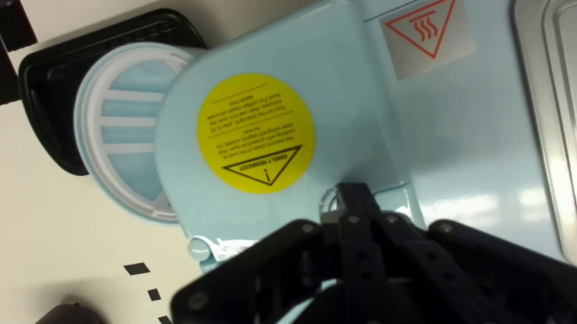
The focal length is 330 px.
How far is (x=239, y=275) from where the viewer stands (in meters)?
0.096

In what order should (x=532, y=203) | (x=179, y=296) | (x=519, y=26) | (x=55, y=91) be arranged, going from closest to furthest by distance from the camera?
1. (x=179, y=296)
2. (x=519, y=26)
3. (x=532, y=203)
4. (x=55, y=91)

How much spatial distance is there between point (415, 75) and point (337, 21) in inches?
1.73

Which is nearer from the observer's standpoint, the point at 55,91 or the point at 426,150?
the point at 426,150

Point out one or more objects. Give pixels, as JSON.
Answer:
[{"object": "small round button", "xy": [334, 205]}]

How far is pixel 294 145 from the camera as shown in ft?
0.560

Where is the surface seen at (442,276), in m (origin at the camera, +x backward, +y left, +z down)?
(-0.089, -0.041, 0.031)

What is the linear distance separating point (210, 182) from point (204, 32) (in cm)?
24.2

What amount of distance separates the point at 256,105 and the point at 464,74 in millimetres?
99

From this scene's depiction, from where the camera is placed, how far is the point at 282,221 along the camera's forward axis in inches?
7.31

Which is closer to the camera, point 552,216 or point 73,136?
point 552,216

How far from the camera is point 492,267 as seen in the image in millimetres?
105

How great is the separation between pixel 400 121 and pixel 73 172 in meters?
0.428

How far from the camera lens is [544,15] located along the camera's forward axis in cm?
13.9

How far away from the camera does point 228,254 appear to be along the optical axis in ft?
0.662

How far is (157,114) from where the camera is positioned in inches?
7.23

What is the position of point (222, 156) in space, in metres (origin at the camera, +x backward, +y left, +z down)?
(-0.181, 0.037, -0.003)

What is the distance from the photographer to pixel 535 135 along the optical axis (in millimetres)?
154
